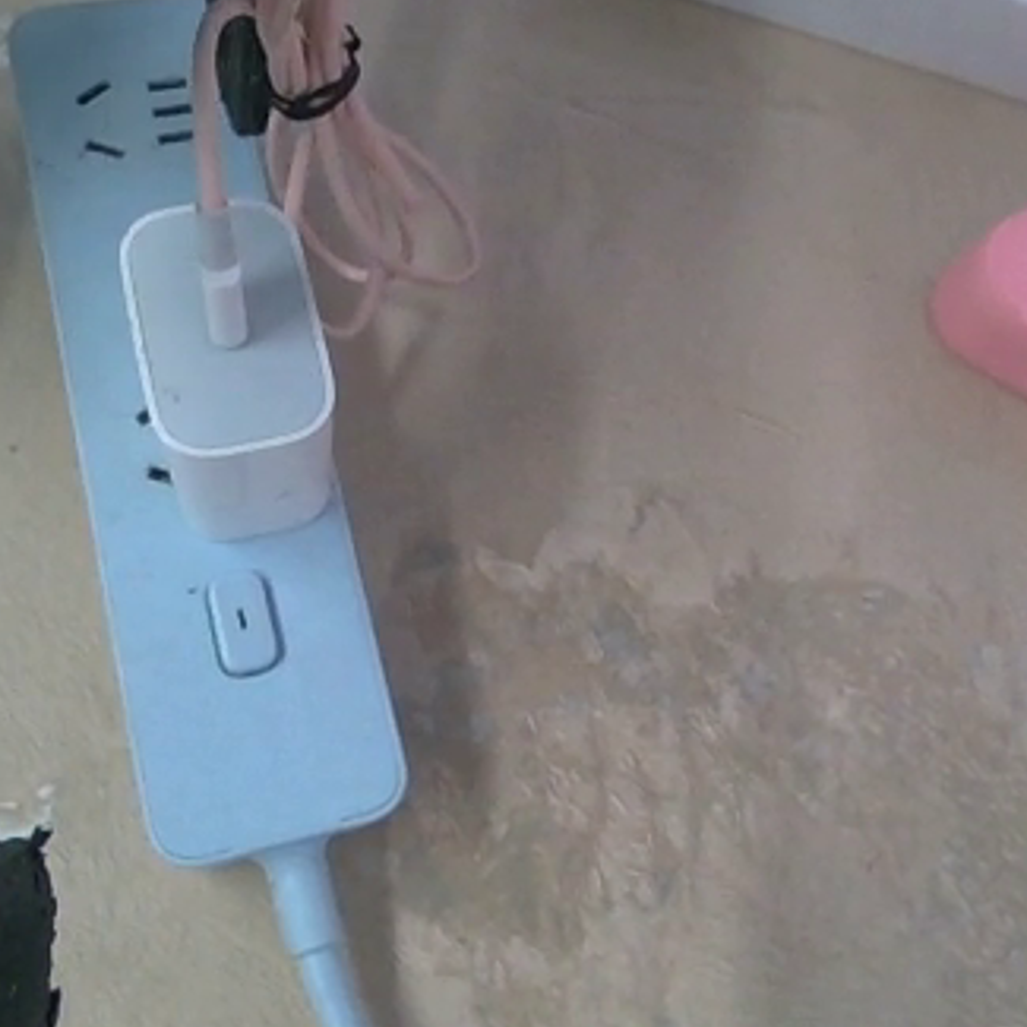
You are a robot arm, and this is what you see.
### When a scanner sweeps this picture from top to bottom, does it reach the plug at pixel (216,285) later than the blue power strip?
No.

### Suppose the plug gets nudged to the left in the picture; would it end up more centred?
No.

### Which half of the photo would you search to find the blue power strip, right or left?
Left.

### If you crop this photo a little at a time from the top edge, which of the blue power strip or the plug gets cut off first?
The plug.

